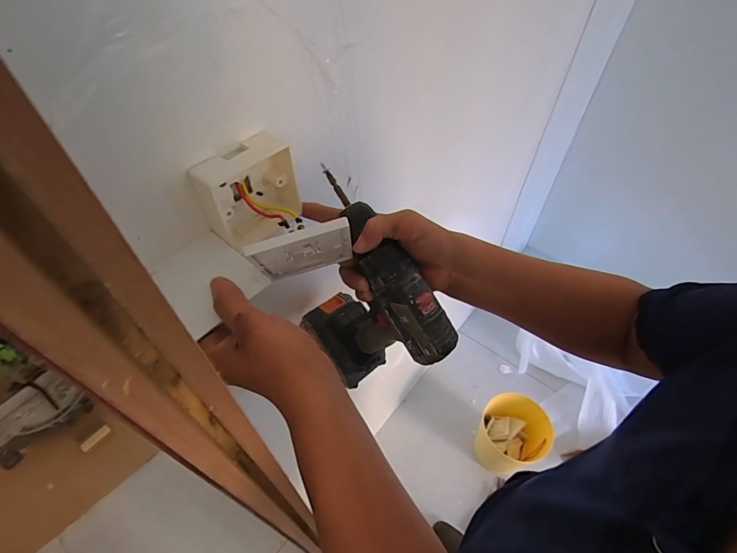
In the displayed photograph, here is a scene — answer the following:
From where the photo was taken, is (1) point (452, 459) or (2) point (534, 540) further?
(1) point (452, 459)

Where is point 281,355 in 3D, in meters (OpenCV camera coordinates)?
(-0.063, 0.058, 0.275)

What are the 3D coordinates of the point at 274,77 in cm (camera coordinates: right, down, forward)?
(-8.3, -17.7, 33.5)

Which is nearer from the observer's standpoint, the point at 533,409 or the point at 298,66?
the point at 298,66

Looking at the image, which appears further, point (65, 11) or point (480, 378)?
point (480, 378)

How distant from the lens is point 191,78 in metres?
0.281

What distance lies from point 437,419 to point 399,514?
1.290 metres

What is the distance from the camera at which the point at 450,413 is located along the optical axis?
4.947 feet

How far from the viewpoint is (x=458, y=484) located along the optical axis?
4.479ft

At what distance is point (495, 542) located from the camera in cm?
38.1

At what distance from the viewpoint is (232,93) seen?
313 mm

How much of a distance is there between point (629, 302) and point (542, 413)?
3.354ft

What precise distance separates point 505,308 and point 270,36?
0.342 metres

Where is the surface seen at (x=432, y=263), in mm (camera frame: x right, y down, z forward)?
(64, -13, 376)

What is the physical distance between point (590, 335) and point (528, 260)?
0.102m

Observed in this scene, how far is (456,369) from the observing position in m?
1.579

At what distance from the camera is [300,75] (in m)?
0.353

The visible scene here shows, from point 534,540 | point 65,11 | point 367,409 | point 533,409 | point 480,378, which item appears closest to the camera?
point 534,540

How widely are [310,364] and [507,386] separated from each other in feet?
4.926

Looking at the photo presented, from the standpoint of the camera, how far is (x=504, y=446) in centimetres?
129.7

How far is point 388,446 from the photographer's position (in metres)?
1.382

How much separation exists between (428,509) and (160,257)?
1323mm

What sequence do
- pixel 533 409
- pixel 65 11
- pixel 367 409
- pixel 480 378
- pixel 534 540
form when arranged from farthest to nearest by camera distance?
1. pixel 367 409
2. pixel 480 378
3. pixel 533 409
4. pixel 65 11
5. pixel 534 540
